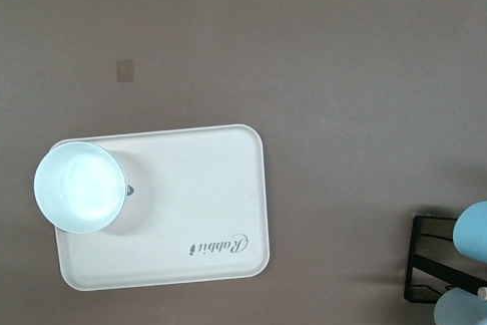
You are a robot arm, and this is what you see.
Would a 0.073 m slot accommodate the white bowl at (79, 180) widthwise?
no
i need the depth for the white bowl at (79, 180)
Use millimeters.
539 mm
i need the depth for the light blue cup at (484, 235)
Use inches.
17.6 in
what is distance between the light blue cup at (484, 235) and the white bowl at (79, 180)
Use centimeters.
51.1 cm
